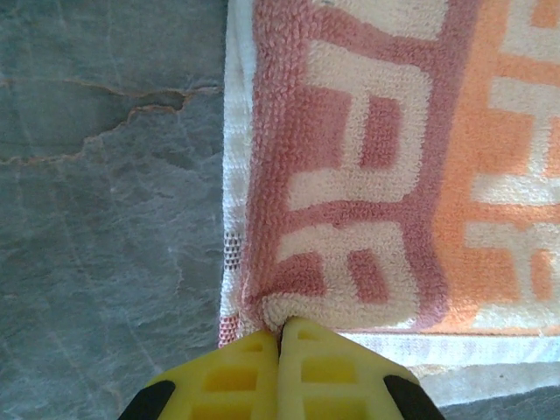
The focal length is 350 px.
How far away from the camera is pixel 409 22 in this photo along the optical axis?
8.9cm

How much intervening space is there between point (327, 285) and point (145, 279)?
1.89 inches

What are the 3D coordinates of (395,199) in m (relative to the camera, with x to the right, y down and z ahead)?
(0.034, -0.003, 0.096)

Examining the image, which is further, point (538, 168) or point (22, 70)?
point (538, 168)

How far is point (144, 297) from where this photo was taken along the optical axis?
91 millimetres

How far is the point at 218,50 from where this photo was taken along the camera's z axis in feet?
0.269

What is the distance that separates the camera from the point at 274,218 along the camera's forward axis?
8.6 cm

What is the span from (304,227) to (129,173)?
0.045 m

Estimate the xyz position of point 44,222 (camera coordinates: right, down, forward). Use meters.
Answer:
(-0.054, 0.003, 0.080)

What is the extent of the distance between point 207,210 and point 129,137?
0.026 m

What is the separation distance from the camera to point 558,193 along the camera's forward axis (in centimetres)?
11.0

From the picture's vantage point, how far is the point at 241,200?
88mm

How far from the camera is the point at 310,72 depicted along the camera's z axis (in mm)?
82

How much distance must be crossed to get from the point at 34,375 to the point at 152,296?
0.116 feet

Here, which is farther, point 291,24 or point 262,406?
point 291,24

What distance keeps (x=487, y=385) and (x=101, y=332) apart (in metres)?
0.136

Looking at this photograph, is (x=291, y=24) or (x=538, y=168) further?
(x=538, y=168)

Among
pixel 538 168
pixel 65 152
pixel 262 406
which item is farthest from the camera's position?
pixel 538 168

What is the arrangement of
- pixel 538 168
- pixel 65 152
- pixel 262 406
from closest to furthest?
pixel 262 406 < pixel 65 152 < pixel 538 168

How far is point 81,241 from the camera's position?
0.083 m

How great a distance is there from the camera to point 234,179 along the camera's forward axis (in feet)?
0.290

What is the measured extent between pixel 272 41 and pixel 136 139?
3.9cm

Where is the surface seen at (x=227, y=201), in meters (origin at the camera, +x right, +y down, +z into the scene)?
(-0.013, -0.002, 0.091)
